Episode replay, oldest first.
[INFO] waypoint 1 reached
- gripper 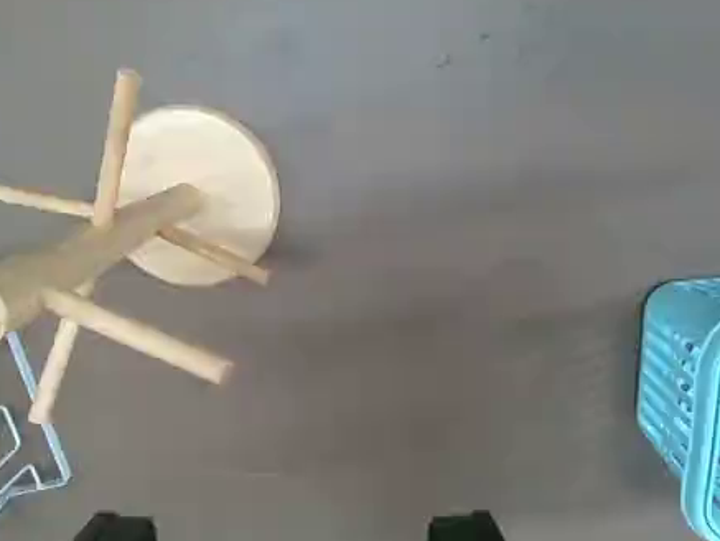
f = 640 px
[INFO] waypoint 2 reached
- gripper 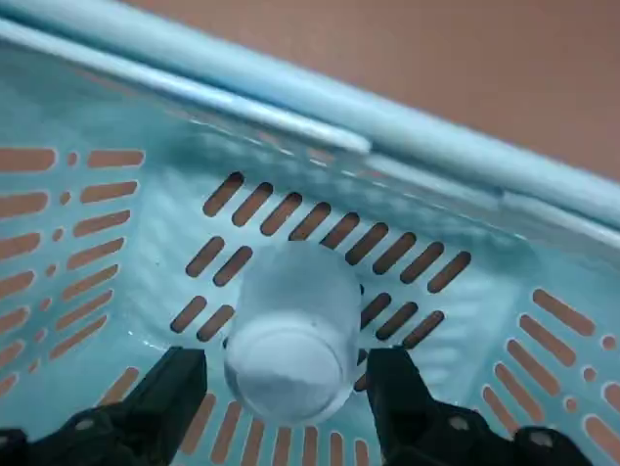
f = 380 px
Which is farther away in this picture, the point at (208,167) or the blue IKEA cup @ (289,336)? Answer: The point at (208,167).
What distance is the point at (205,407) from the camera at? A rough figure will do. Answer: 9 in.
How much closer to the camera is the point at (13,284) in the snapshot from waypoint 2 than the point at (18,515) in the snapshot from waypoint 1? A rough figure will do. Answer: 18 in.
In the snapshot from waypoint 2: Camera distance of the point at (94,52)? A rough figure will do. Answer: 3 in.
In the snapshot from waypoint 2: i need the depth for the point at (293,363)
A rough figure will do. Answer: 6 in.
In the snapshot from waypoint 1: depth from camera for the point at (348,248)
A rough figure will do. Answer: 22 in.
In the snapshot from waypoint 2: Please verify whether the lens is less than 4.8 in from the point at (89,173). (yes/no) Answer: No.
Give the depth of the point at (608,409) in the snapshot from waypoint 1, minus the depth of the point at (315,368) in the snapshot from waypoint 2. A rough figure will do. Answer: 18 in.
